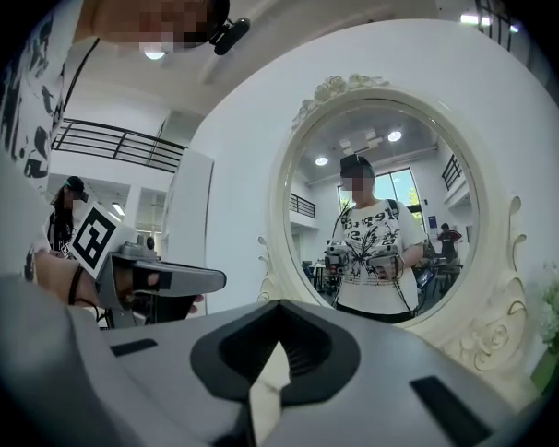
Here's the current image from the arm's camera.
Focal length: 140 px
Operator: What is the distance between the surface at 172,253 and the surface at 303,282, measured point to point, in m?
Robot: Approx. 0.858 metres.
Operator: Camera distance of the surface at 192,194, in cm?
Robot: Approx. 91.3 centimetres.
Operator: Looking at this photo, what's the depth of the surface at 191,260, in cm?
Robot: Approx. 84.1 centimetres.
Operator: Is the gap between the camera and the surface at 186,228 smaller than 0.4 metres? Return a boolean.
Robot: False
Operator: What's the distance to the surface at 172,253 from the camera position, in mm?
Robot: Approx. 751 millimetres.
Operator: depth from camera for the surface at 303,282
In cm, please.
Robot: Approx. 33.1 centimetres.
